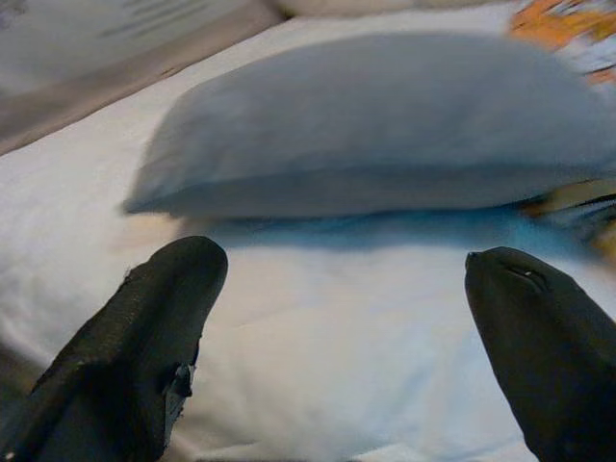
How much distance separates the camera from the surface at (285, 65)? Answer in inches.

The surface at (285, 65) sits about 14.4 inches away.

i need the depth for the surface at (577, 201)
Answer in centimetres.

Approximately 32.2 centimetres.

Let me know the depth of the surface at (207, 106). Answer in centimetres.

Maybe 35.5 centimetres.

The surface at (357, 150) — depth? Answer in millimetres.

The depth is 314 millimetres.

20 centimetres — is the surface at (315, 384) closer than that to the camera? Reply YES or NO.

NO

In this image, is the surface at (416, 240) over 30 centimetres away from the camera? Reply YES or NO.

YES

